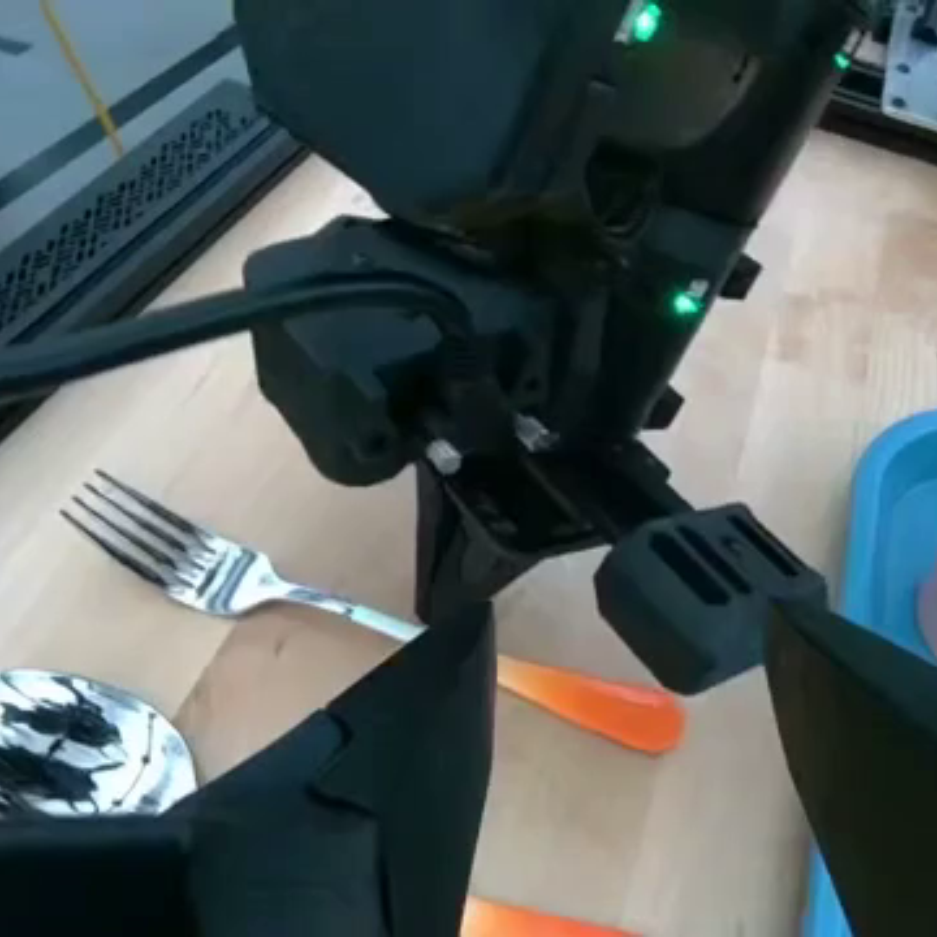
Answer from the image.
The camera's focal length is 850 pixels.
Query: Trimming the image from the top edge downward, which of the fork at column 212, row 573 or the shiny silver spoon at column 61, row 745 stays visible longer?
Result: the shiny silver spoon
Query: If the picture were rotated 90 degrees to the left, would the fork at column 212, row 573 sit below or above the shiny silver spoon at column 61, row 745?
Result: above
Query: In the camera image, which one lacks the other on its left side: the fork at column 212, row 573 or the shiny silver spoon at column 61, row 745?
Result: the shiny silver spoon
